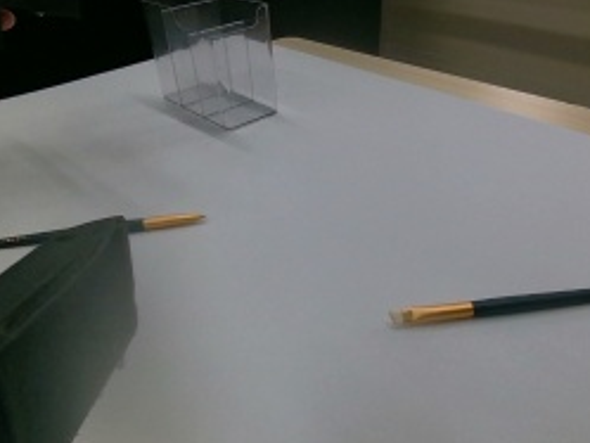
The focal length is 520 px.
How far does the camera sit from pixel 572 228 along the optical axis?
1.003 ft

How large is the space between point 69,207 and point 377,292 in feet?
0.778

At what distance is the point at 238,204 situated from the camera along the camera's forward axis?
0.364 metres

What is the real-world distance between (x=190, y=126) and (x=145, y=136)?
41 mm

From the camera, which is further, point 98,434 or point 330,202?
point 330,202

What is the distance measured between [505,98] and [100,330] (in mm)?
529

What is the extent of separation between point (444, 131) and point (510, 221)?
13.7 cm

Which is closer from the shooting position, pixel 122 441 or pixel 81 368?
pixel 81 368

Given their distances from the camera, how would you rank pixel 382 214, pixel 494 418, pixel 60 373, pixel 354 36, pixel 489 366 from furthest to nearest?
pixel 354 36, pixel 382 214, pixel 489 366, pixel 494 418, pixel 60 373

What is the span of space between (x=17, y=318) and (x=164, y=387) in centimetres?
19.1

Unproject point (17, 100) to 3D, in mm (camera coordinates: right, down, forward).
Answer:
(-305, -134, 585)

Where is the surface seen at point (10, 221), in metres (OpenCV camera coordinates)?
(-0.198, 0.000, 0.374)

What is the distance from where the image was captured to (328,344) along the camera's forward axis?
0.251 meters

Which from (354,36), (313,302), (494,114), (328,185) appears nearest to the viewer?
(313,302)

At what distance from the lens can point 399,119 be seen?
456mm

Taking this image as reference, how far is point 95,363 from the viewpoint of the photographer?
0.079 metres

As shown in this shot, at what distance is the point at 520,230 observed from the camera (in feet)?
1.010

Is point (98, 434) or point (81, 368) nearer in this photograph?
point (81, 368)

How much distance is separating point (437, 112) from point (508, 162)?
4.10 inches

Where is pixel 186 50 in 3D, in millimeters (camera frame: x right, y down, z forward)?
(-97, -153, 462)

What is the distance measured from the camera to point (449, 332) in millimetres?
249

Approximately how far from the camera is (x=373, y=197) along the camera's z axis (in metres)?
0.355

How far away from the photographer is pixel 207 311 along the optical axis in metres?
0.279
